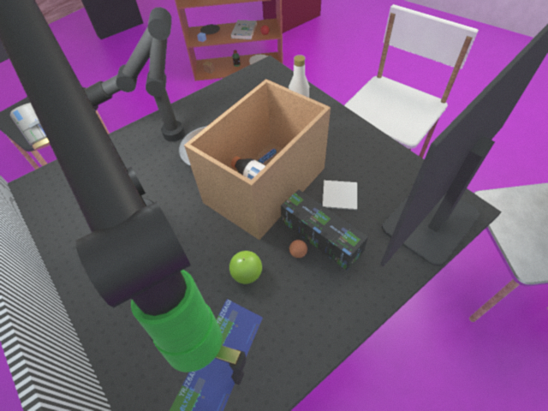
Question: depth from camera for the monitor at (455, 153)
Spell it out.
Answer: twenty-four inches

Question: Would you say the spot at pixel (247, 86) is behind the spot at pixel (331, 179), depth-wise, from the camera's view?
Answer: yes

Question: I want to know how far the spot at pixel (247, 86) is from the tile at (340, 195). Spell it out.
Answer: twenty-three inches

